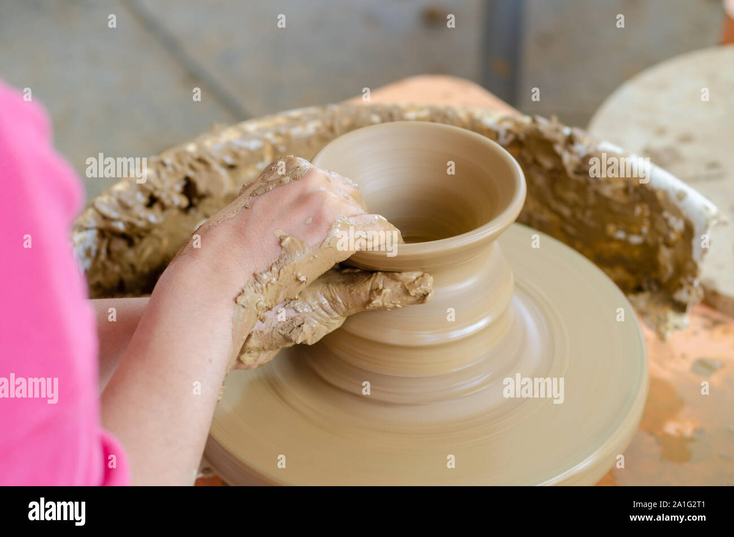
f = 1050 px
1. How long is the potter's wheel at (467, 418) (centimeters)?
Approx. 30.0 centimeters.
